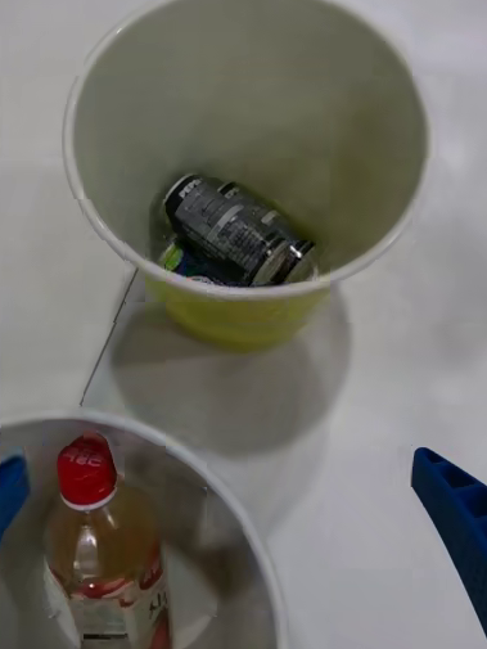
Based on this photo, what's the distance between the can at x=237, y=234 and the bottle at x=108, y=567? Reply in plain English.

Close to 26.5 cm.

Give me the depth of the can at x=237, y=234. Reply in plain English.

Roughly 42.3 cm.

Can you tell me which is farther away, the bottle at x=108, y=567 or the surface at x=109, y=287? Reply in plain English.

The surface at x=109, y=287 is deeper.

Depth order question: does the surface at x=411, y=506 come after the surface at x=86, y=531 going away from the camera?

yes

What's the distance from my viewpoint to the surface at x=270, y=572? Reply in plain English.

It's 21.5 cm away.

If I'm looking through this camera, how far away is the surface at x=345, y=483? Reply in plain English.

44.4 cm.

